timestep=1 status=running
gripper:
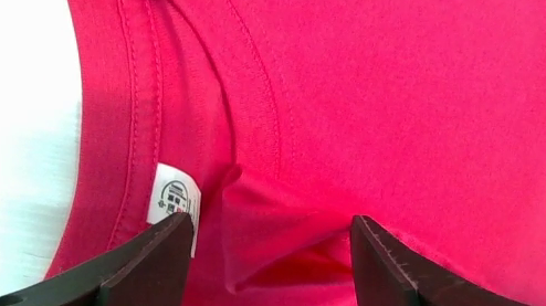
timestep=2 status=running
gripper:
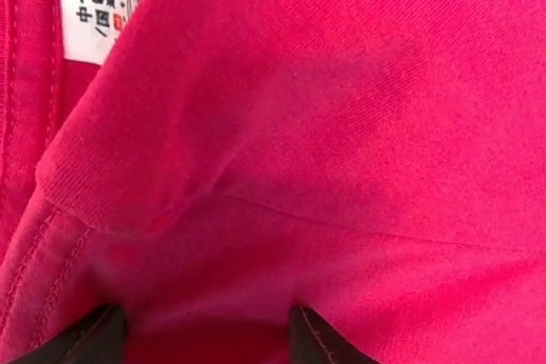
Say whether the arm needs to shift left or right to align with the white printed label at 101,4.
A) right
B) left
B) left
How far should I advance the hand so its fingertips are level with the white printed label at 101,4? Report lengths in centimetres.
2.0 cm
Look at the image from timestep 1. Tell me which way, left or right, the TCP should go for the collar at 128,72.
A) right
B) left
B) left
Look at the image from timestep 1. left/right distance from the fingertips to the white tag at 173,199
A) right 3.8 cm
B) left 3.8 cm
B) left 3.8 cm
